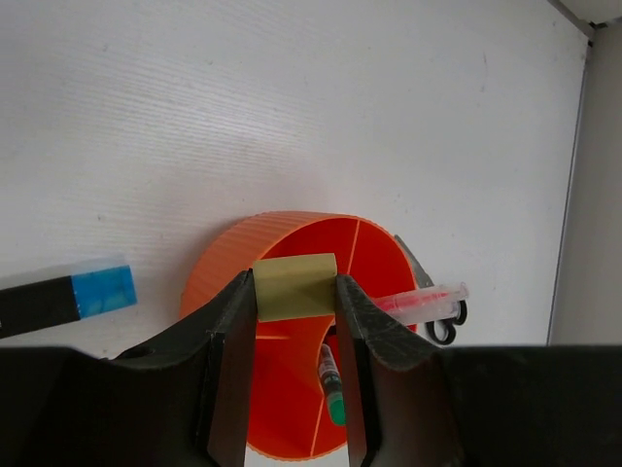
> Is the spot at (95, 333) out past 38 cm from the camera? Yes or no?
no
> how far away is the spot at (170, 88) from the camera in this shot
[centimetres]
Roughly 24.8 cm.
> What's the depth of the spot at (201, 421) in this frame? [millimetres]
I'd say 74 mm.
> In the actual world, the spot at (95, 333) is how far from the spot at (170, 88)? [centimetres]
I'd say 16.4 cm.
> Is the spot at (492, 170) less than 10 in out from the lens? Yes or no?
no
